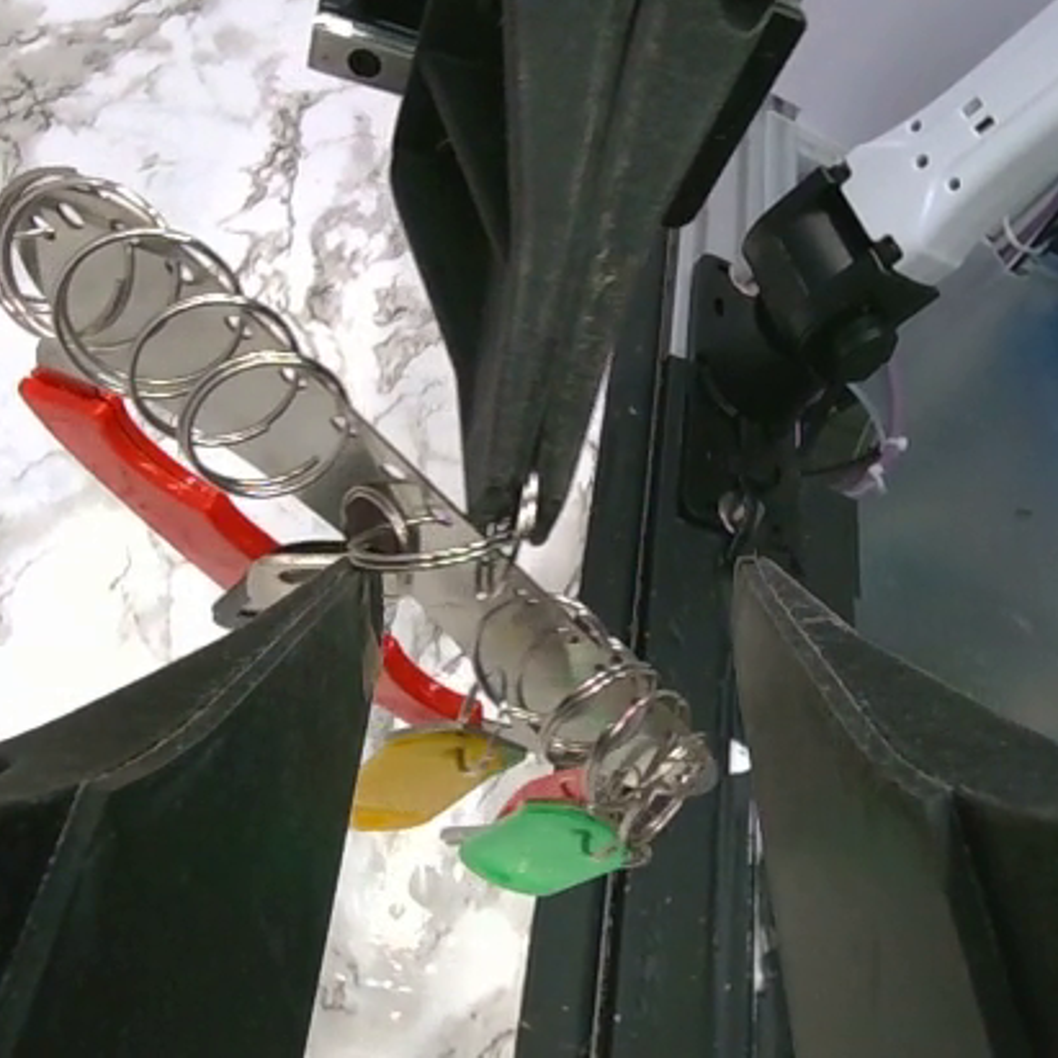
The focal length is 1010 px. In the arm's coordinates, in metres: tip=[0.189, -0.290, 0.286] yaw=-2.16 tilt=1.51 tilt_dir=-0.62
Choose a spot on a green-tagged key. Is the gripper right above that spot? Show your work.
Green-tagged key: at (547, 850)
Spot straight below the gripper: (529, 607)
Offset right in the picture: about 0.017 m
Offset up in the picture: about -0.026 m
Picture right, in the arm's axes = (cos(yaw), sin(yaw)) = (cos(-2.16), sin(-2.16)) = (-0.556, -0.831)
Picture up, in the arm's axes = (-sin(yaw), cos(yaw)) = (0.831, -0.556)
Move = offset right * picture right + offset up * picture up = 0.017 * (-0.556, -0.831) + (-0.026) * (0.831, -0.556) = (-0.031, 0.000) m
Target = tip + move = (0.189, -0.290) + (-0.031, 0.000) = (0.158, -0.290) m
Distance to move = sqrt((-0.031)^2 + 0.000^2) = 0.031 m
Lined up (within 0.02 m)? 0.031 >= 0.02, so no
